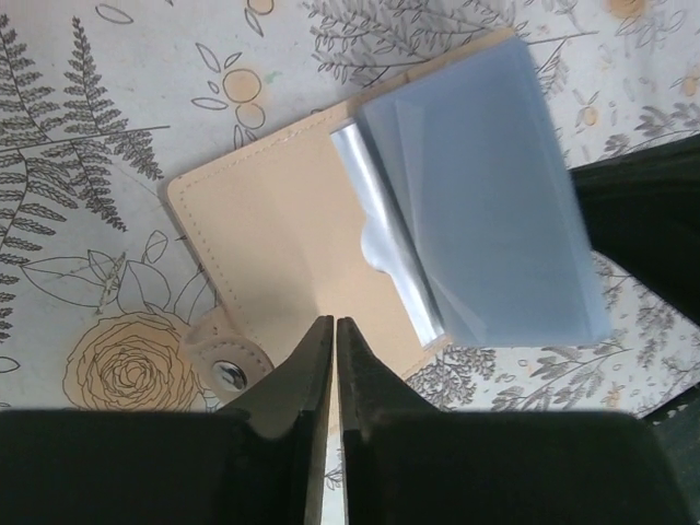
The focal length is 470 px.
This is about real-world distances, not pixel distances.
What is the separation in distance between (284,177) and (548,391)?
164 mm

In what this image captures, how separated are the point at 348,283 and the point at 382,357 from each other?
1.30 inches

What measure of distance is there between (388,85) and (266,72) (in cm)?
4.8

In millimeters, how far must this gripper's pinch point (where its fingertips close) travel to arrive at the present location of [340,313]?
24

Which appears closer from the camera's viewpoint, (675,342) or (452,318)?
(452,318)

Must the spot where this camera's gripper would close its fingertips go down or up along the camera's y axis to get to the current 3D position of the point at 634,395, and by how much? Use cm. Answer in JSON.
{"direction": "down", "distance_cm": 5.3}

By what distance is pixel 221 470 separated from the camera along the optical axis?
0.033 metres

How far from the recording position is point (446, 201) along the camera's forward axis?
0.521 feet

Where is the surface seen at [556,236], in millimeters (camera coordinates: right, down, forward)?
(61, -8, 139)

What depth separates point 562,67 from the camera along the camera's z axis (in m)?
0.224

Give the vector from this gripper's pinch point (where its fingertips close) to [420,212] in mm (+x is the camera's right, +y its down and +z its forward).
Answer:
(29, -38, 17)

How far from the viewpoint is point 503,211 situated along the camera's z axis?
0.149 meters

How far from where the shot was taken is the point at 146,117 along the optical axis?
143 mm

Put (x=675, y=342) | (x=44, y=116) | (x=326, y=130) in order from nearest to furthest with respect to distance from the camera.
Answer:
(x=44, y=116) < (x=326, y=130) < (x=675, y=342)

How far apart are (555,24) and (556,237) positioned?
0.136 m

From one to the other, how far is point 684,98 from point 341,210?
230 mm

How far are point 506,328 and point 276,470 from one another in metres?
0.131

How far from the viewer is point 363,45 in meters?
0.176

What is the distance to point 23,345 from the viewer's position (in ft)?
0.427

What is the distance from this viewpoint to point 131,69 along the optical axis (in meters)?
0.140

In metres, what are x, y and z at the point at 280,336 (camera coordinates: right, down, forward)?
(-0.024, 0.025, 0.162)

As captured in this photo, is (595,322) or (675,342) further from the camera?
(675,342)

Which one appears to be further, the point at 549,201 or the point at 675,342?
the point at 675,342

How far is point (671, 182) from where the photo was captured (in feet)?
0.388

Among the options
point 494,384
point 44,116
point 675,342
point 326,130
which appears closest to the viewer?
point 44,116

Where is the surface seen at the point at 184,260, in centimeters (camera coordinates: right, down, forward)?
(-5.3, -0.1, 14.9)

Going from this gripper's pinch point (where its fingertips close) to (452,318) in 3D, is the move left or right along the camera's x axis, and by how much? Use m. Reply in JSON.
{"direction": "right", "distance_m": 0.043}
